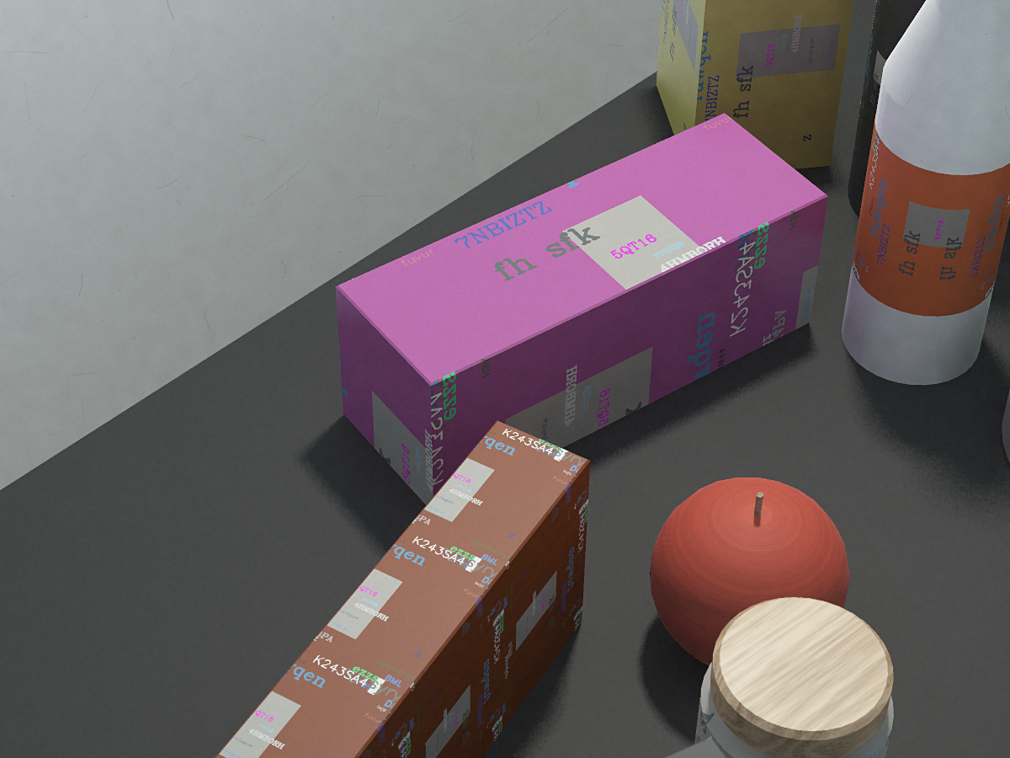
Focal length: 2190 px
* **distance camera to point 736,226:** 894 millimeters
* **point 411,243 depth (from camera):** 996 millimeters
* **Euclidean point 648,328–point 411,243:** 153 millimeters
